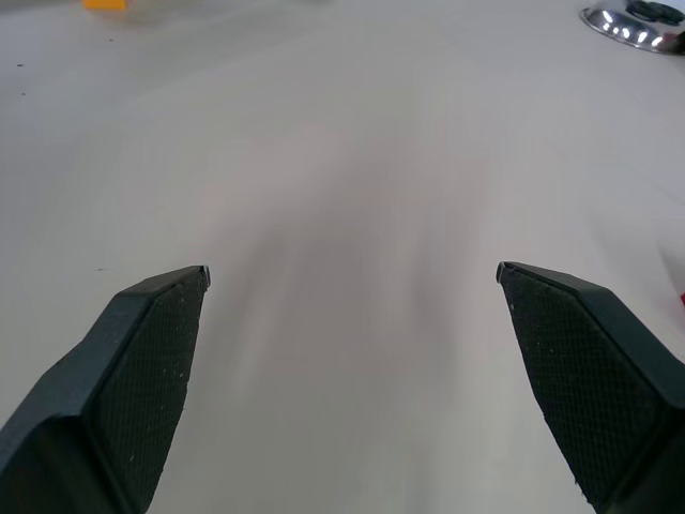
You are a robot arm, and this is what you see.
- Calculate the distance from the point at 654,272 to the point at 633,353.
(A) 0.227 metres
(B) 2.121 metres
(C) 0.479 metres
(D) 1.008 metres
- A
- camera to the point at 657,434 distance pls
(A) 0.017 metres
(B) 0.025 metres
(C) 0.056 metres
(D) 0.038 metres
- C
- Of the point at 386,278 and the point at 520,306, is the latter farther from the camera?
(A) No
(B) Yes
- A
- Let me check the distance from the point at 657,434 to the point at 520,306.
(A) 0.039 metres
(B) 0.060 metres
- A
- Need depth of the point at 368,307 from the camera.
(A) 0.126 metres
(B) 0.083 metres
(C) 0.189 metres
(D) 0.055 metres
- C
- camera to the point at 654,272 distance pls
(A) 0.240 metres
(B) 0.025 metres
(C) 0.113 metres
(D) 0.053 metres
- A
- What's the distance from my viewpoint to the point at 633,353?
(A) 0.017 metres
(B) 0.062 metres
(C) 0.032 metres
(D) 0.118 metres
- B
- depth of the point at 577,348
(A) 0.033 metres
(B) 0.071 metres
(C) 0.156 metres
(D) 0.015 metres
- B
